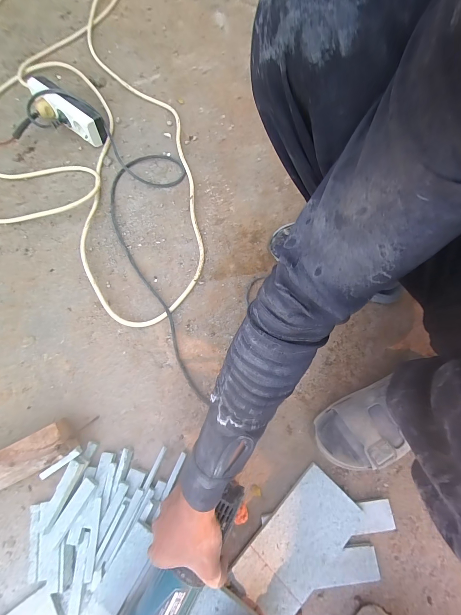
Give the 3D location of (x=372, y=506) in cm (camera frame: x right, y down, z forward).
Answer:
(21.9, 30.7, 42.4)

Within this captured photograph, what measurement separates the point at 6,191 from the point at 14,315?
298 millimetres

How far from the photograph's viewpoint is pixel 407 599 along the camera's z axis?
0.406 m

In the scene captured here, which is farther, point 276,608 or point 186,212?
point 186,212

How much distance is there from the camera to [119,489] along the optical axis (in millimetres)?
423

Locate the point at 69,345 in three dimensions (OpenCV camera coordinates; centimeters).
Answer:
(-30.1, 7.1, 51.3)

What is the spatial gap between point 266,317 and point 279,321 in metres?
0.012

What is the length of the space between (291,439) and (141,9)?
1.171 metres

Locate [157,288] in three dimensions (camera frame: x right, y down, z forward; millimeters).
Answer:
(-144, -37, 543)

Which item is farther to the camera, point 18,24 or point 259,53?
point 18,24

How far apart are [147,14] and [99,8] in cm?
14.6

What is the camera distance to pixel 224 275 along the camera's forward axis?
21.58 inches

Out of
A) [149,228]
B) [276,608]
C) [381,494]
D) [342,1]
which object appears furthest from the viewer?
[149,228]

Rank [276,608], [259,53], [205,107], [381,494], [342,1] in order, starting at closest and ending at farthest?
[342,1], [259,53], [276,608], [381,494], [205,107]

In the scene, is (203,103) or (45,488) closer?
(45,488)

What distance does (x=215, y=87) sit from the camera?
2.294ft

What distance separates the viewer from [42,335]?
51.7 cm

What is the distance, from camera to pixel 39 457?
0.422 meters

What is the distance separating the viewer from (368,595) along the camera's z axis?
0.405m

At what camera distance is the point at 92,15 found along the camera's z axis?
78.6cm

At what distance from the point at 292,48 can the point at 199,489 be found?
35.1cm

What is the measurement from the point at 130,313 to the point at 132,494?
301mm

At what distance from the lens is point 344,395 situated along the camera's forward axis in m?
0.484
